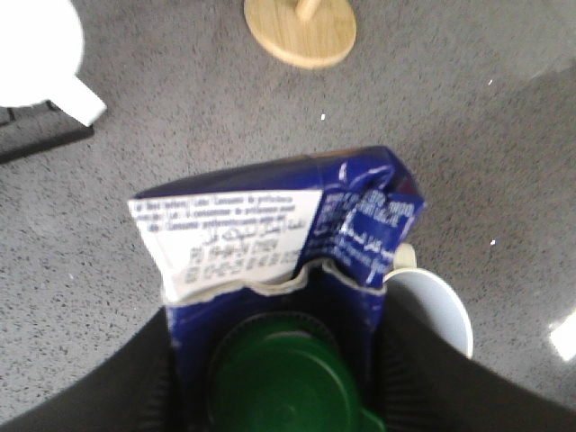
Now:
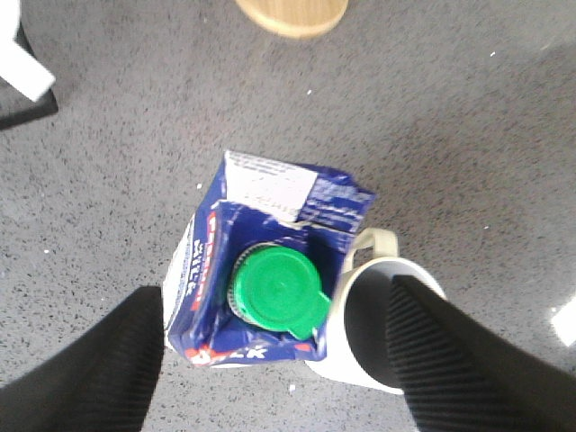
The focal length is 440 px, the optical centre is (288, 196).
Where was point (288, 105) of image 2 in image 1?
[303, 129]
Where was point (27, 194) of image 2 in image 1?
[65, 211]
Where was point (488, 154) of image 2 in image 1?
[491, 174]
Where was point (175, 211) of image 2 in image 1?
hidden
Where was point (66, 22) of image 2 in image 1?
[100, 54]
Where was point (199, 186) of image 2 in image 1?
hidden
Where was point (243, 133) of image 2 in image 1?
[263, 154]
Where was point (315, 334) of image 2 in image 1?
moved
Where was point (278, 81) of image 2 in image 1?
[294, 107]
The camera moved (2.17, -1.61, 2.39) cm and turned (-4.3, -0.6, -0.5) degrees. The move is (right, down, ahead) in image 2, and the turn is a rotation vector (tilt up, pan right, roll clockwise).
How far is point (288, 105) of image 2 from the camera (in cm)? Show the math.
Match in image 1: (303, 129)
Lens distortion: small
Without the rotation = (303, 129) rotated by (4.3, 0.6, 0.5) degrees = (309, 95)
Disparity in x = 309 − 288 = 21 px
Pixels from centre = 309 − 288 = 21 px
Depth = (focal length × move right − pixels from centre × move ahead) / disparity = (440 × 2.17 − 21 × 2.39) / 21 = (954.8 − 50.19) / 21 = 904.61 / 21 = 43.1 cm
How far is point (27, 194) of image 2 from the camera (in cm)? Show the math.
Match in image 1: (65, 211)
Lens distortion: small
Without the rotation = (65, 211) rotated by (4.3, 0.6, 0.5) degrees = (71, 176)
Disparity in x = 71 − 27 = 44 px
Pixels from centre = 71 − 288 = -217 px
Depth = (focal length × move right − pixels from centre × move ahead) / disparity = (440 × 2.17 − (-217) × 2.39) / 44 = (954.8 − (-518.63)) / 44 = 1473.43 / 44 = 33.5 cm
